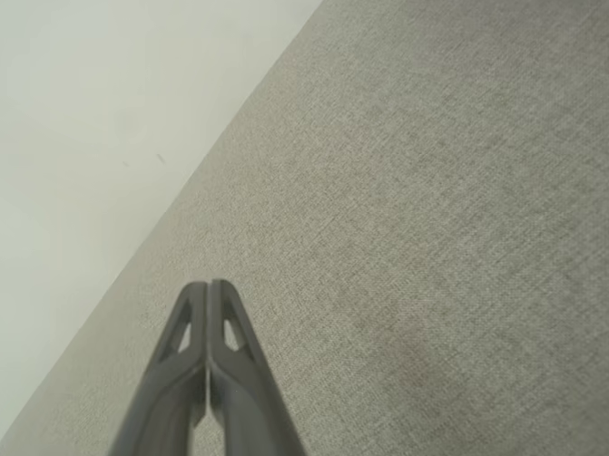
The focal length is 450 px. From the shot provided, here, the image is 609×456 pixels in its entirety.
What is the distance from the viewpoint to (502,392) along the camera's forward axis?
0.15m

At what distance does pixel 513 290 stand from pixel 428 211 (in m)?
0.05

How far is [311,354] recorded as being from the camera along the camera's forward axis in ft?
0.70

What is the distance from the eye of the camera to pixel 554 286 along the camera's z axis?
16.2 centimetres

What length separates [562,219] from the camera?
0.566ft

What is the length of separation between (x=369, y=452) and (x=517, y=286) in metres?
0.08

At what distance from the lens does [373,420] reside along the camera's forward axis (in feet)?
0.58

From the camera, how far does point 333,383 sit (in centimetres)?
19.7

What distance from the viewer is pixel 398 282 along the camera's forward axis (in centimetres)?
20.4

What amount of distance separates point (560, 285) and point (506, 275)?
0.060ft

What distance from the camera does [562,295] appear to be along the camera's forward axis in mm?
159

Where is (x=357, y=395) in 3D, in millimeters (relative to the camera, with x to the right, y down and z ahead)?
(22, 71, 187)

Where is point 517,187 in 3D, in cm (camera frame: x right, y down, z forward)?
(8.0, -1.5, 18.8)

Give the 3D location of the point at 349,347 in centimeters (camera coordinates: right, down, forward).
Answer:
(2.0, 5.4, 20.2)

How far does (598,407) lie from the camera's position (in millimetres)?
134

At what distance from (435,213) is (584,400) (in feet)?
0.30
